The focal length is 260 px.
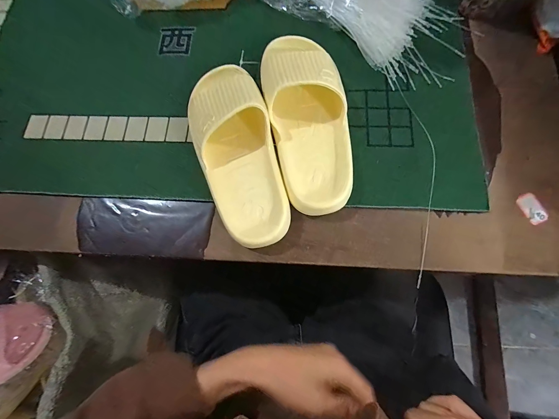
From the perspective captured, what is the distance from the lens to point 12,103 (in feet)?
1.517

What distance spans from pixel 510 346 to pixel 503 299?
0.489 ft

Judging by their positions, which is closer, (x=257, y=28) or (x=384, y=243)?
(x=384, y=243)

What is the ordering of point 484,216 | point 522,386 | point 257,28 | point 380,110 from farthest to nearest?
point 522,386 > point 257,28 > point 380,110 > point 484,216

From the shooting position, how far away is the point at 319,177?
0.322 m

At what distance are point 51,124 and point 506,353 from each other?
1336 millimetres

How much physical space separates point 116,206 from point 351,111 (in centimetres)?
34.1

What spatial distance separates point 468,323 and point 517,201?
805 millimetres

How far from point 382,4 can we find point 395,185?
247 mm

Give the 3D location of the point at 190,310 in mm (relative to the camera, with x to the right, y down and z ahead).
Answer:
(-156, 178, 464)

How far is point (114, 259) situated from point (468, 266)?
21.78 inches

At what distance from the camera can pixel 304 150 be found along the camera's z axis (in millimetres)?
336

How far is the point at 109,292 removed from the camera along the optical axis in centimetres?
45.5

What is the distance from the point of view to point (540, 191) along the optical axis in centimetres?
32.3

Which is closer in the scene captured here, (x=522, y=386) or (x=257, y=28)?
(x=257, y=28)

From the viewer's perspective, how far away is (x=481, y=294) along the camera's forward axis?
3.027ft

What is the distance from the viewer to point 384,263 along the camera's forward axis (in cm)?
31.3

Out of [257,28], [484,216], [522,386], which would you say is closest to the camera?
[484,216]

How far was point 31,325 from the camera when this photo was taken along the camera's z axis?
0.406 meters

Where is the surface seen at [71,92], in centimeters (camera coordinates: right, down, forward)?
(-49.9, -28.1, 63.7)

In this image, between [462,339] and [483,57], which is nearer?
[483,57]

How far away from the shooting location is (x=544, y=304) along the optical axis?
0.918 metres

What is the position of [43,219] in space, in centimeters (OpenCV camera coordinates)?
(-51.8, 2.2, 58.1)
